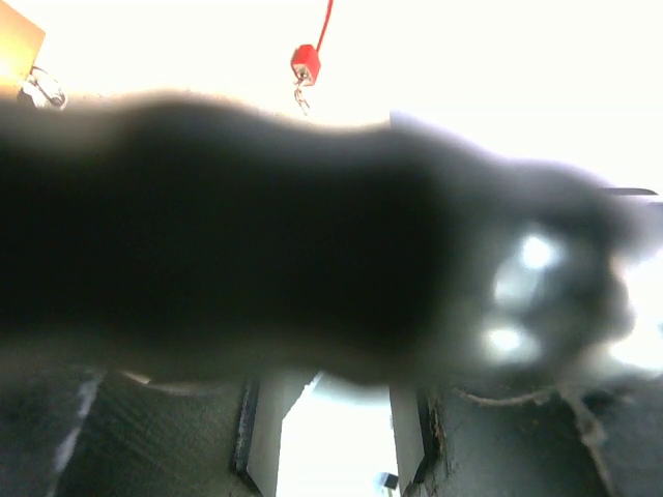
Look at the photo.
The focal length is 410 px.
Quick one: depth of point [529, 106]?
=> 63.1 centimeters
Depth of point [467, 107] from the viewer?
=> 67.1 centimeters
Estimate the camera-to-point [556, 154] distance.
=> 64.1 centimeters
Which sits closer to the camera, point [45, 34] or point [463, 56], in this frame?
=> point [45, 34]
